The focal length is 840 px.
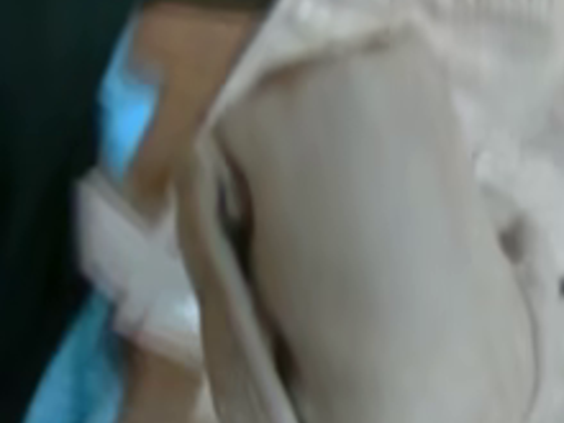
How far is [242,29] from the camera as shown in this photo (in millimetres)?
335

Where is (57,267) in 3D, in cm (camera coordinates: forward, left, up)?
(31.1, 7.9, -2.0)

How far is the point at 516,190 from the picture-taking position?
338 millimetres

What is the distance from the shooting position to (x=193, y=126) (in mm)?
333

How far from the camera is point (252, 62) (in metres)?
0.34

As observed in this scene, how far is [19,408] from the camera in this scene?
12.32 inches

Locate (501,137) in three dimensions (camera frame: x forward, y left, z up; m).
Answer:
(0.339, -0.092, 0.031)

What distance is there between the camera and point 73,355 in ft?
1.05

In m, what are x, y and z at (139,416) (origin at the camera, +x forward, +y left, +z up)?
(0.330, 0.054, -0.079)

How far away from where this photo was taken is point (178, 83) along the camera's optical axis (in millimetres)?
334

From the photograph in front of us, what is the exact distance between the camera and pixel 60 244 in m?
0.31

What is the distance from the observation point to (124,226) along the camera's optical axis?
0.32 m
